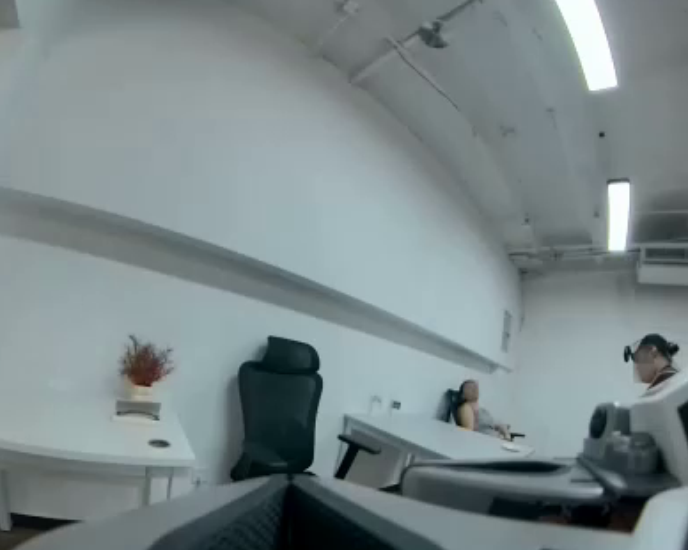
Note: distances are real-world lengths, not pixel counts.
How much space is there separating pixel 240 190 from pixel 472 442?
6.223 ft

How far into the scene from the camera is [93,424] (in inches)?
17.90

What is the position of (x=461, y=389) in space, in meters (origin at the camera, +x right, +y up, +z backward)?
(1.237, -1.096, -2.498)

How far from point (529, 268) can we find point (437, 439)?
406.6 centimetres

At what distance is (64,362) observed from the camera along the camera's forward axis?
25.12 inches

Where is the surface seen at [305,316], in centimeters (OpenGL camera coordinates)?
(-20.6, -22.5, -144.6)

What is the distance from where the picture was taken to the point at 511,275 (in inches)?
157.64

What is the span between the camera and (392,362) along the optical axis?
76.22 inches

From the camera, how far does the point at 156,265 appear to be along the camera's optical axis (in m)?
0.96

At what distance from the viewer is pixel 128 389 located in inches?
31.05

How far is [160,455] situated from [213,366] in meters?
0.63

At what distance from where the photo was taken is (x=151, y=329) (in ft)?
2.96

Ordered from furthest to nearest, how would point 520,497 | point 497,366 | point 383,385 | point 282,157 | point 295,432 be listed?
point 497,366 → point 383,385 → point 282,157 → point 295,432 → point 520,497

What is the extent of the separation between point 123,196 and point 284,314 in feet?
2.98

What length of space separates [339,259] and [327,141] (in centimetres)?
70.3

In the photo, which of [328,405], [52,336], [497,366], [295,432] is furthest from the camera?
[497,366]

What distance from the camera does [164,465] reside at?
0.44 metres

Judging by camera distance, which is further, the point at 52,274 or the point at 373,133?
the point at 373,133

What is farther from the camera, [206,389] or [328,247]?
[328,247]

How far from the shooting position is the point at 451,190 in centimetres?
264.5

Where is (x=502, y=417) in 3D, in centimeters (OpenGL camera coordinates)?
(281.3, -224.1, -390.8)

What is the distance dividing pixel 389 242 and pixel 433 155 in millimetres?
1251

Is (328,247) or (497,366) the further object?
(497,366)
